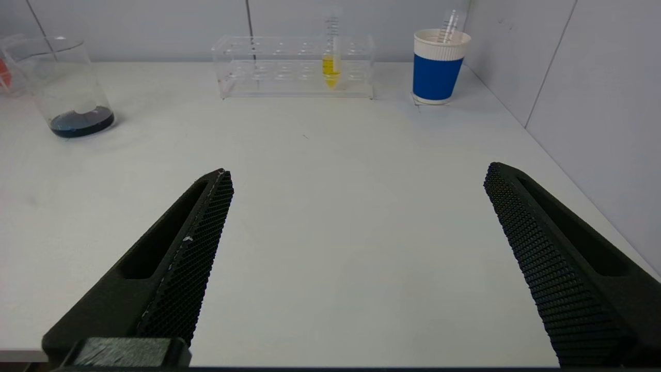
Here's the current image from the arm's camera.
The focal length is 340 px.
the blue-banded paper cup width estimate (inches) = 2.5
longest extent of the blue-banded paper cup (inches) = 3.5
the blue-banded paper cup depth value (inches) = 17.8
